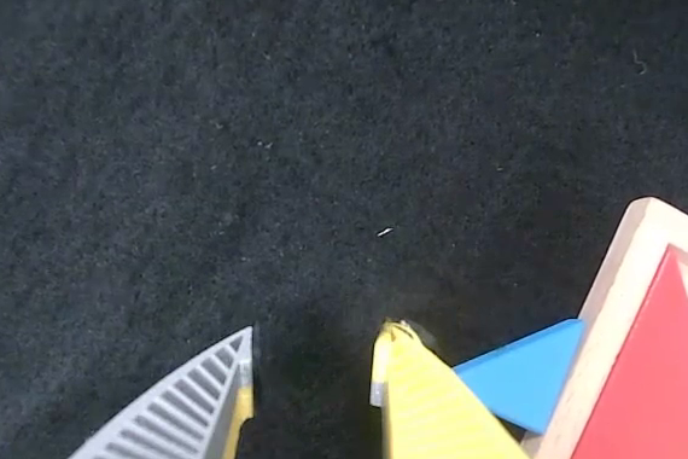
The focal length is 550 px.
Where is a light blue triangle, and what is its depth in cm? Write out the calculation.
Location: (516, 372)
Edge pixels: (516, 341), (549, 419)
Size in pixels = √((549 − 516)² + (419 − 341)²) = 85 px
Real size ≈ 2.3 cm
Depth = focal length × real size ÷ size in pixels = 550 × 2.3 ÷ 85 = 14.9 cm
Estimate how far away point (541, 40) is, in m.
0.16
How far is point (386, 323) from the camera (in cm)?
14.7
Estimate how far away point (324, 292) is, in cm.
15.0
